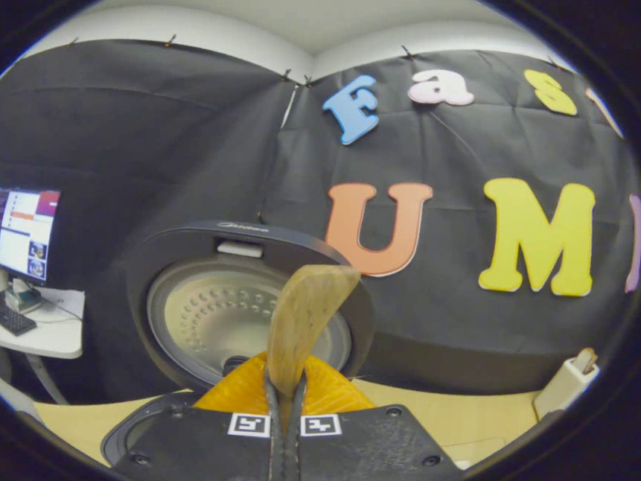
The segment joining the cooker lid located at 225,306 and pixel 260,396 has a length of 99 mm.
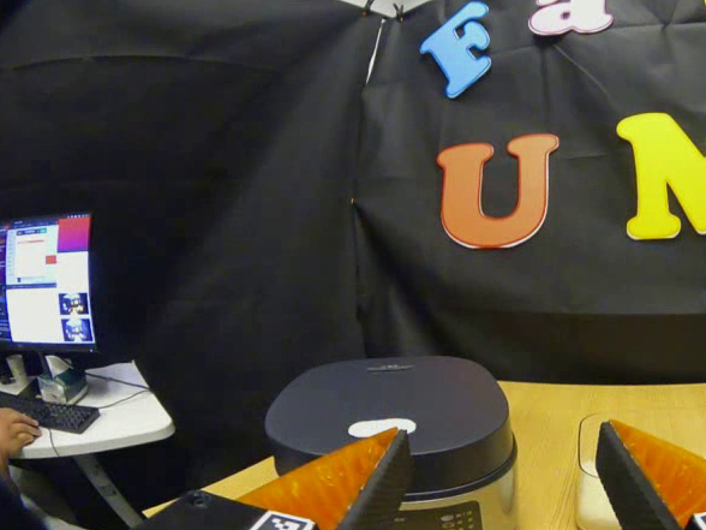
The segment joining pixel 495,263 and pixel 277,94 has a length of 782 mm.
